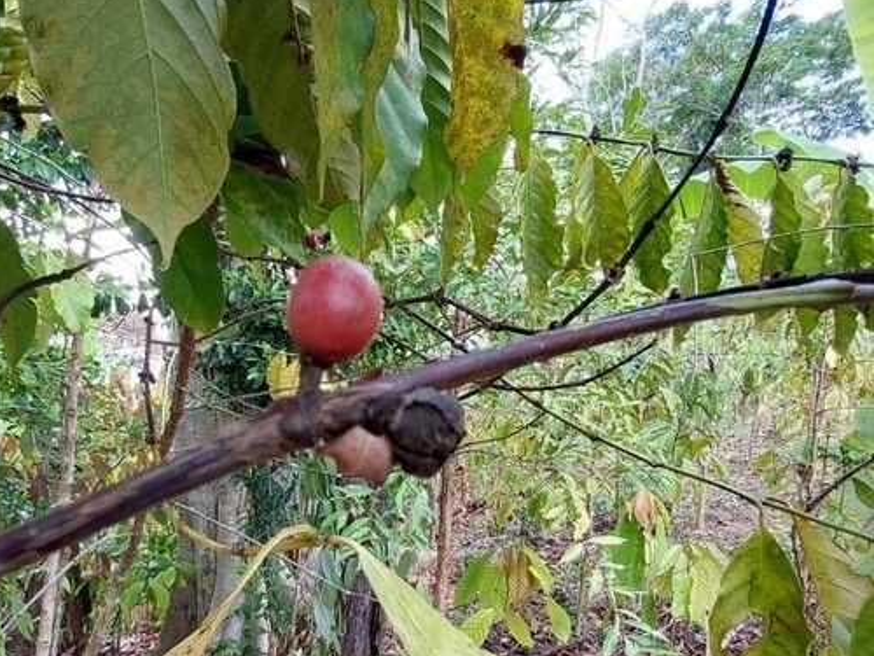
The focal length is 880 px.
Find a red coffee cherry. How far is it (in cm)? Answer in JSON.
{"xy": [334, 310], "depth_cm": 12.4}
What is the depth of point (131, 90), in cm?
14.7
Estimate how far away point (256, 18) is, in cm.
18.4
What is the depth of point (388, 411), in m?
0.115
